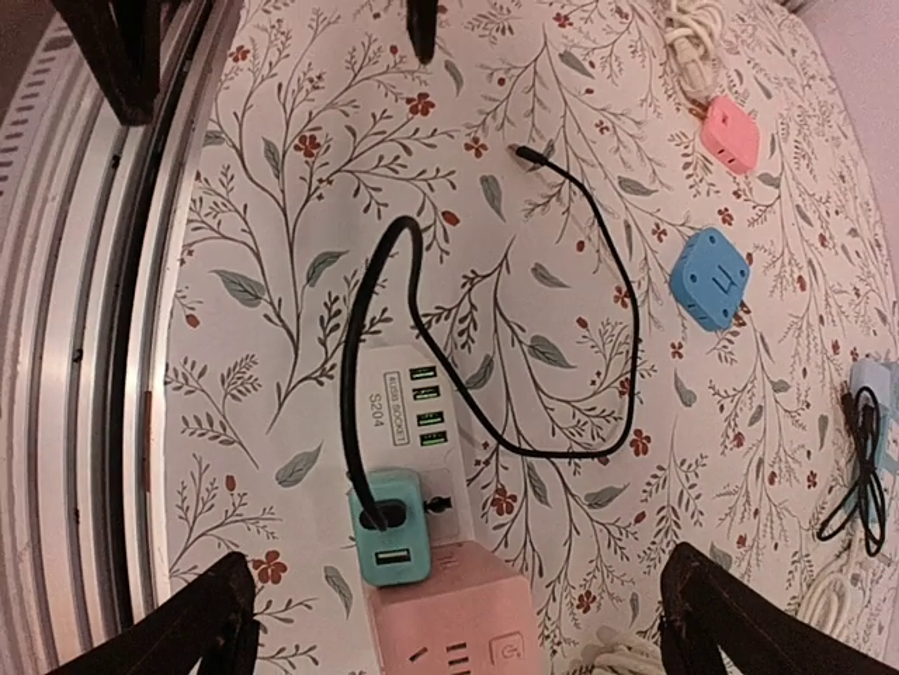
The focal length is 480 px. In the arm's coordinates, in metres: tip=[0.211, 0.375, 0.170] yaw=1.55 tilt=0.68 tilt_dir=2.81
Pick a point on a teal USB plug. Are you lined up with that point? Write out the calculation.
Teal USB plug: at (395, 556)
Where the gripper would land if lowered straight down: (408, 524)
Gap right in the image ≈ -0.005 m
Gap up in the image ≈ -0.012 m
Image right, in the arm's axes = (cos(yaw), sin(yaw)) = (cos(1.55), sin(1.55)) = (0.021, 1.000)
Image up, in the arm's axes = (-sin(yaw), cos(yaw)) = (-1.000, 0.021)
Move = gap right × image right + gap up × image up = -0.005 × (0.021, 1.000) + (-0.012) × (-1.000, 0.021) = (0.012, -0.005) m
Goal = tip + move = (0.211, 0.375) + (0.012, -0.005) = (0.223, 0.370) m
Distance to move = √(0.012² + (-0.005)²) = 0.013 m
Lined up (within 0.02 m)? 0.013 < 0.02, so yes
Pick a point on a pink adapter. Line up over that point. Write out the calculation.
Pink adapter: at (464, 622)
Where the gripper would land if lowered straight down: (408, 524)
Gap right in the image ≈ 0.018 m
Gap up in the image ≈ -0.038 m
Image right, in the arm's axes = (cos(yaw), sin(yaw)) = (cos(1.55), sin(1.55)) = (0.021, 1.000)
Image up, in the arm's axes = (-sin(yaw), cos(yaw)) = (-1.000, 0.021)
Move = gap right × image right + gap up × image up = 0.018 × (0.021, 1.000) + (-0.038) × (-1.000, 0.021) = (0.038, 0.017) m
Goal = tip + move = (0.211, 0.375) + (0.038, 0.017) = (0.249, 0.392) m
Distance to move = √(0.038² + 0.017²) = 0.042 m
Already lined up (within 0.02 m)? 0.042 ≥ 0.02, so no
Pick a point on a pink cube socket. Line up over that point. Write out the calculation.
Pink cube socket: at (728, 134)
Where the gripper would land if lowered straight down: (408, 524)
Gap right in the image ≈ 0.273 m
Gap up in the image ≈ 0.261 m
Image right, in the arm's axes = (cos(yaw), sin(yaw)) = (cos(1.55), sin(1.55)) = (0.021, 1.000)
Image up, in the arm's axes = (-sin(yaw), cos(yaw)) = (-1.000, 0.021)
Move = gap right × image right + gap up × image up = 0.273 × (0.021, 1.000) + 0.261 × (-1.000, 0.021) = (-0.255, 0.278) m
Goal = tip + move = (0.211, 0.375) + (-0.255, 0.278) = (-0.044, 0.653) m
Distance to move = √((-0.255)² + 0.278²) = 0.377 m
Already lined up (within 0.02 m)? 0.377 ≥ 0.02, so no
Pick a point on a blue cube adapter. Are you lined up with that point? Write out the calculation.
Blue cube adapter: at (710, 274)
Where the gripper would land if lowered straight down: (408, 524)
Gap right in the image ≈ 0.216 m
Gap up in the image ≈ 0.131 m
Image right, in the arm's axes = (cos(yaw), sin(yaw)) = (cos(1.55), sin(1.55)) = (0.021, 1.000)
Image up, in the arm's axes = (-sin(yaw), cos(yaw)) = (-1.000, 0.021)
Move = gap right × image right + gap up × image up = 0.216 × (0.021, 1.000) + 0.131 × (-1.000, 0.021) = (-0.126, 0.219) m
Goal = tip + move = (0.211, 0.375) + (-0.126, 0.219) = (0.085, 0.594) m
Distance to move = √((-0.126)² + 0.219²) = 0.253 m
Lined up (within 0.02 m)? 0.253 ≥ 0.02, so no
